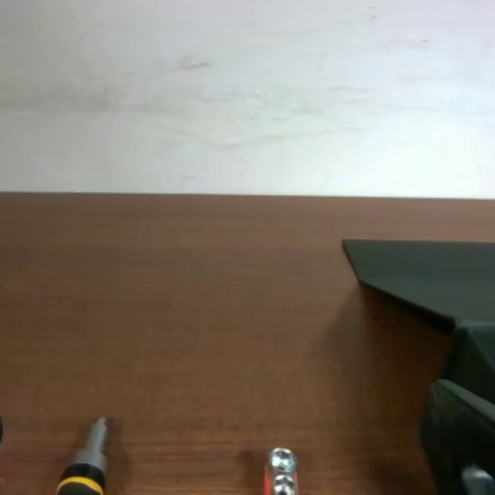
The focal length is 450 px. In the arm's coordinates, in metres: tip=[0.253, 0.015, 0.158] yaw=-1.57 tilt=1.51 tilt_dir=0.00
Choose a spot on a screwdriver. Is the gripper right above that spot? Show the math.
Screwdriver: at (88, 473)
Spot straight below the gripper: below the image
Gap right in the image ≈ -0.064 m
Gap up in the image ≈ 0.083 m
Image right, in the arm's axes = (cos(yaw), sin(yaw)) = (cos(-1.57), sin(-1.57)) = (0.001, -1.000)
Image up, in the arm's axes = (-sin(yaw), cos(yaw)) = (1.000, 0.001)
Move = gap right × image right + gap up × image up = -0.064 × (0.001, -1.000) + 0.083 × (1.000, 0.001) = (0.083, 0.064) m
Target = tip + move = (0.253, 0.015) + (0.083, 0.064) = (0.336, 0.079) m
Length of the move = √(0.083² + 0.064²) = 0.105 m
Lined up (within 0.02 m)? 0.105 ≥ 0.02, so no
